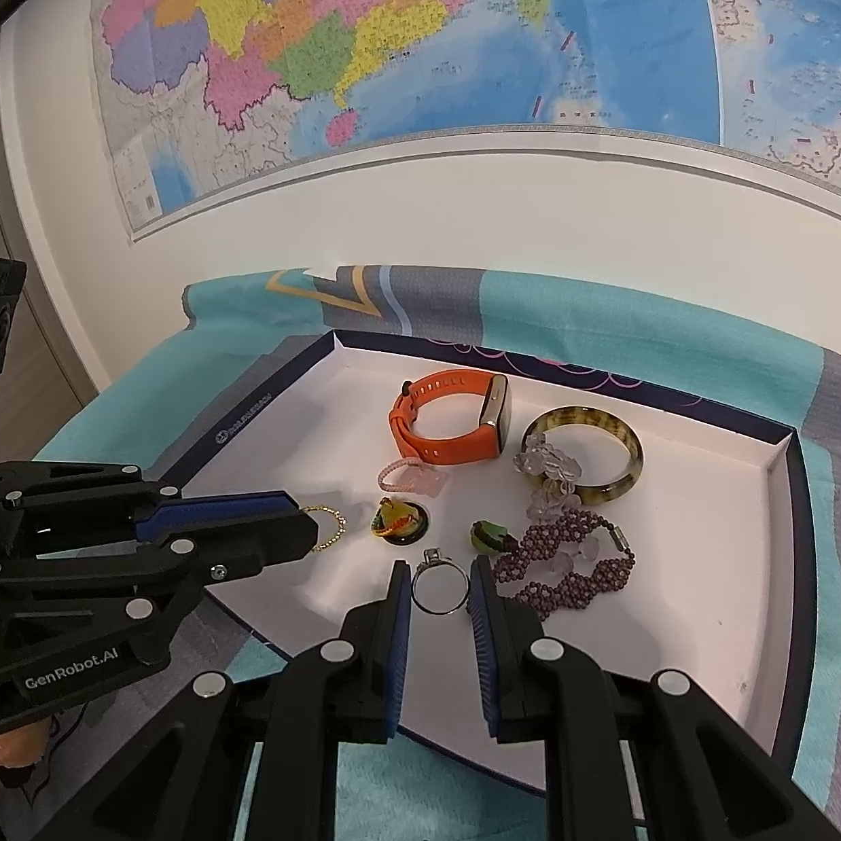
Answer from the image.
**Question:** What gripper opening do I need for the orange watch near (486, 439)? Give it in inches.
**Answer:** 2.4

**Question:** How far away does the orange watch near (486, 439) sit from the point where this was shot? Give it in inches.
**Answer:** 7.7

